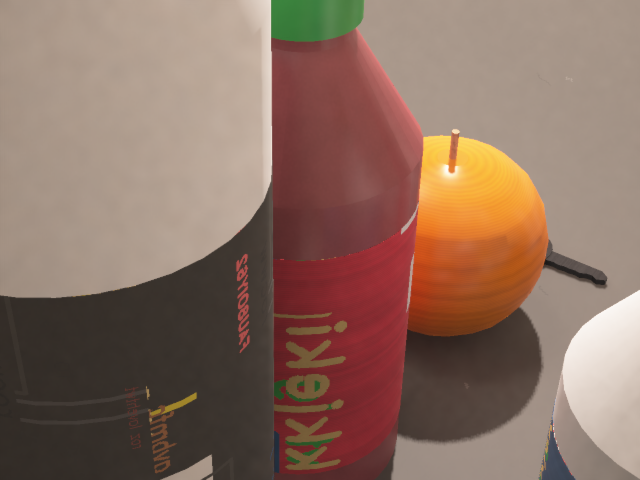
<question>How far away from the viewer does pixel (498, 177) sit?
A) 18.0 cm
B) 37.1 cm
C) 8.7 cm
D) 76.5 cm</question>
<answer>B</answer>
<question>Which sits in front relative to the camera, pixel (497, 248) or pixel (386, 216)?
A) pixel (497, 248)
B) pixel (386, 216)</question>
<answer>B</answer>
<question>Let me know the depth of pixel (35, 106).
A) 4.2 cm
B) 16.6 cm
C) 8.4 cm</question>
<answer>B</answer>
<question>From this vantage point, how far off is pixel (237, 433)?
A) 43.5 cm
B) 23.2 cm
C) 153.2 cm
D) 81.6 cm</question>
<answer>B</answer>
<question>What's the depth to pixel (160, 111)?
A) 37.6 cm
B) 176.7 cm
C) 17.4 cm
D) 81.6 cm</question>
<answer>C</answer>
<question>How far does pixel (386, 216) sit from pixel (237, 433)?
A) 4.0 cm
B) 7.8 cm</question>
<answer>B</answer>
<question>Roughly how far is pixel (497, 248) from pixel (35, 106) in the actual scene?
A) 22.1 cm
B) 13.9 cm</question>
<answer>A</answer>
